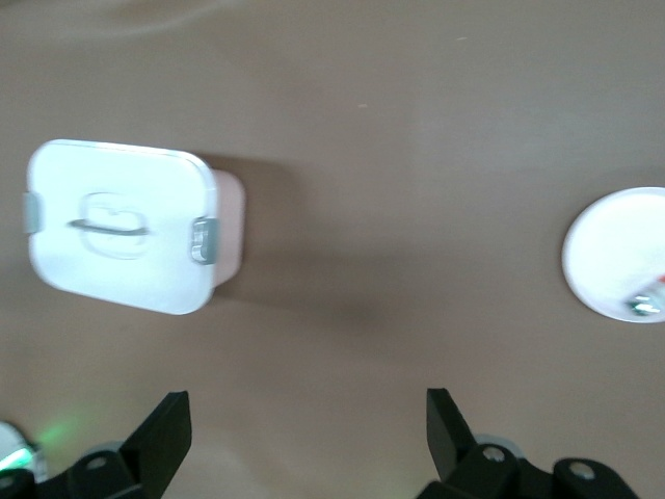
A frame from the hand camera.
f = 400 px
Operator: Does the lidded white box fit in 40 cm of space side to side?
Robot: Yep.
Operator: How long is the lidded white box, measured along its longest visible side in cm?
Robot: 34.5
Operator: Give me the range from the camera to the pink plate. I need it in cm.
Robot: 56.1
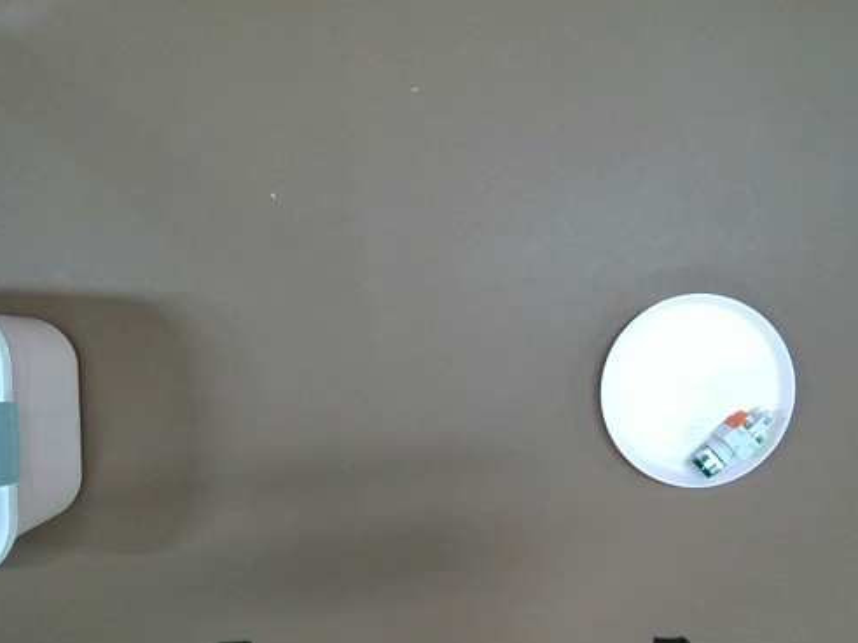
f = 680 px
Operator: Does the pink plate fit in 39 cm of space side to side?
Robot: Yep.
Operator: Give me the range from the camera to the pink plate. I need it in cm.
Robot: 65.1
